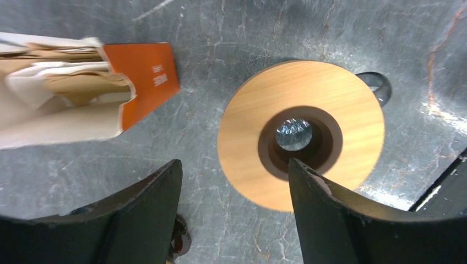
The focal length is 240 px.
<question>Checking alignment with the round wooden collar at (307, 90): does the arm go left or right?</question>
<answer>Confirmed: right.</answer>
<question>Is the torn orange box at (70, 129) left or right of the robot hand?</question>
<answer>Left for the torn orange box.</answer>
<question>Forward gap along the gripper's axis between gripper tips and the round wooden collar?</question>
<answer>Roughly 4.1 centimetres.</answer>
